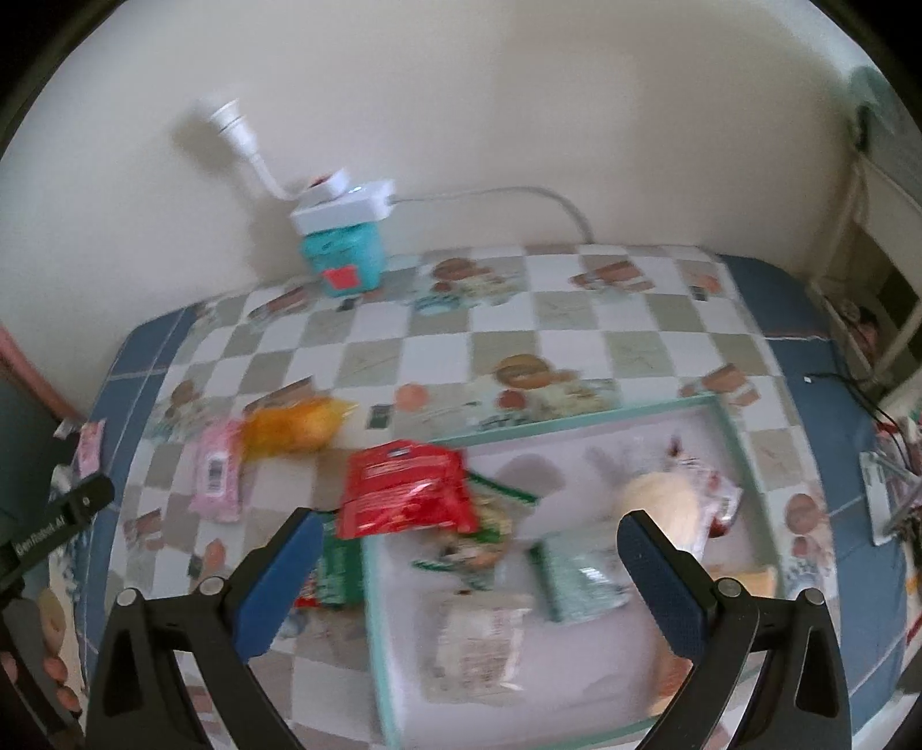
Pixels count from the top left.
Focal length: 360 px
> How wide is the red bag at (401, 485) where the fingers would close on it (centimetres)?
I'd estimate 8 cm.
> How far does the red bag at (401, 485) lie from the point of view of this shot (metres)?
Roughly 0.21 m from the viewpoint.
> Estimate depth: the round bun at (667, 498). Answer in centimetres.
The depth is 18 cm.
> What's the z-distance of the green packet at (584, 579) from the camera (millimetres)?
That's 192 mm.
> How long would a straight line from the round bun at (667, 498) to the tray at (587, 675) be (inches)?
That's roughly 5 in.
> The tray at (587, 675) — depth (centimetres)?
Close to 18 cm.
